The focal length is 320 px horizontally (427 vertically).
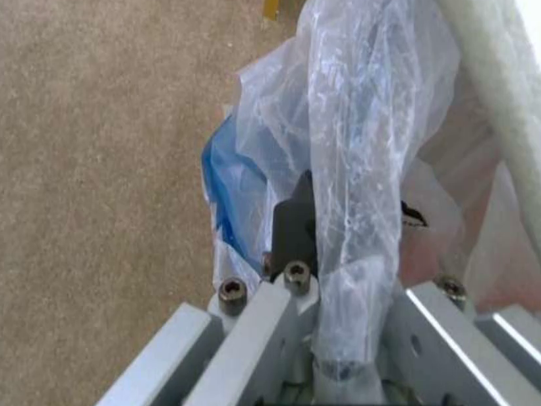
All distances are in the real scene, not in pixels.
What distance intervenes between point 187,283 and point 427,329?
38.0 cm

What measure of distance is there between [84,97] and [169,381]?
1.651 ft

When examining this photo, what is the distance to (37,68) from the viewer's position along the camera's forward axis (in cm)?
47.9

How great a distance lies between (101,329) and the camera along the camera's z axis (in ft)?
1.262

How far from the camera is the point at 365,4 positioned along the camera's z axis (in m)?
0.110

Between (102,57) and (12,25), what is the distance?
125mm

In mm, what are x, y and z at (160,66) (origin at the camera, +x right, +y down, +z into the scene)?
(-180, -168, 534)

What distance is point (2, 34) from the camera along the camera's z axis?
48.3cm

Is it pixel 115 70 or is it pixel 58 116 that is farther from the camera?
pixel 115 70

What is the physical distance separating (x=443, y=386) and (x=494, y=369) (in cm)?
1.4

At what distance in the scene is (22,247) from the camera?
0.395 meters

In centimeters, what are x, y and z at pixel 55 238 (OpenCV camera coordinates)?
(-26.4, 3.3, 40.6)

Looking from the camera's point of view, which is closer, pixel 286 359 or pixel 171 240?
pixel 286 359

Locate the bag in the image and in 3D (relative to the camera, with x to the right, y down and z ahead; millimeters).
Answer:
(361,155), at (29, -11, 102)

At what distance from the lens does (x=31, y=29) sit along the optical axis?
0.499 m

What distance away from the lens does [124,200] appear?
0.443 metres

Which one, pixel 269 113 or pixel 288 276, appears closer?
pixel 288 276

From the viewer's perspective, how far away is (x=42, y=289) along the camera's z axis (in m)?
0.384
